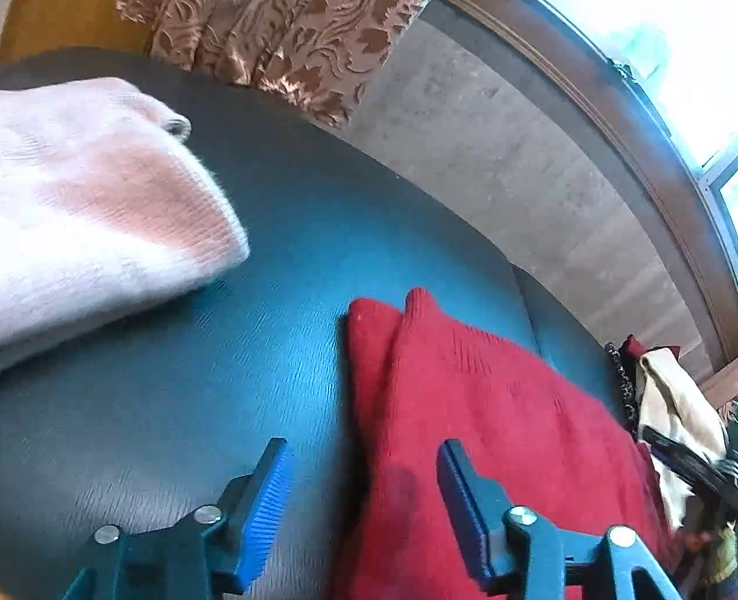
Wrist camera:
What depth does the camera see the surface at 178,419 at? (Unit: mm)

143mm from the camera.

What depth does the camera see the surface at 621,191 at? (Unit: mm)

603mm from the camera.

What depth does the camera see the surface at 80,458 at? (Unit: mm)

102mm from the camera.

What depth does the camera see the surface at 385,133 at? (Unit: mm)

662mm from the camera.

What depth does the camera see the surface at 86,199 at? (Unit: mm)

133mm from the camera.

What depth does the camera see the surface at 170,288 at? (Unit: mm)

150mm from the camera.

